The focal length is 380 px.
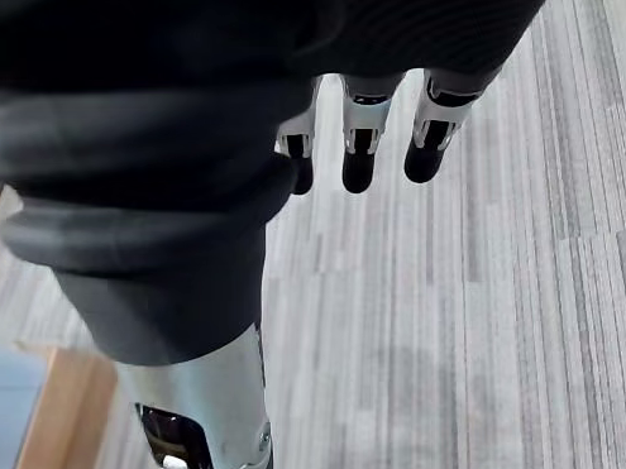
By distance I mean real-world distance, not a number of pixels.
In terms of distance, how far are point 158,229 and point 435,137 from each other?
0.117 m

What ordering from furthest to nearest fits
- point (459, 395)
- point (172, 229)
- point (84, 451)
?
point (84, 451)
point (459, 395)
point (172, 229)

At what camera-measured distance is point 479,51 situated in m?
0.069

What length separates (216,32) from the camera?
0.043 metres

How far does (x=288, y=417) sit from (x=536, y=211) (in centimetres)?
57.2

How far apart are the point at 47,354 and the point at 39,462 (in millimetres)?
271

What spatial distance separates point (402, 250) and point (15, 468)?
1.067 meters

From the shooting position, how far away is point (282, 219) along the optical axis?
37.15 inches

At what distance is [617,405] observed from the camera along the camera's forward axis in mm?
477

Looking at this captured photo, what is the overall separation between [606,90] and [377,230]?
41.6 cm

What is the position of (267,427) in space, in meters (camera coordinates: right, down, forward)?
(-0.011, 0.048, 0.091)

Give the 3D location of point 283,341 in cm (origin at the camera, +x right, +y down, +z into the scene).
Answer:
(-6.2, 23.1, 80.2)

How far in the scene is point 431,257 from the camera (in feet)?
2.267

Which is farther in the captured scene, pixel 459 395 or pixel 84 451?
pixel 84 451

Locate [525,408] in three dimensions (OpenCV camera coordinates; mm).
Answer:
(297, 244, 526)

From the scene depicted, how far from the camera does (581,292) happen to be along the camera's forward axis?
1.804ft

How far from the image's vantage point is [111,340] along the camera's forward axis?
6.1 centimetres

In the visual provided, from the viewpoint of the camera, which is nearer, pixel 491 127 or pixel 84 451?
pixel 491 127

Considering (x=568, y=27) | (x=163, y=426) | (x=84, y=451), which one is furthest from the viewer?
(x=84, y=451)

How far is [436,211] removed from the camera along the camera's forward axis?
2.361 feet

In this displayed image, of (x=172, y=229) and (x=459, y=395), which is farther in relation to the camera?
(x=459, y=395)

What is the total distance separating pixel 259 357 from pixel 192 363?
0.68 inches

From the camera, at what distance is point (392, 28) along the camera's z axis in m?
0.059
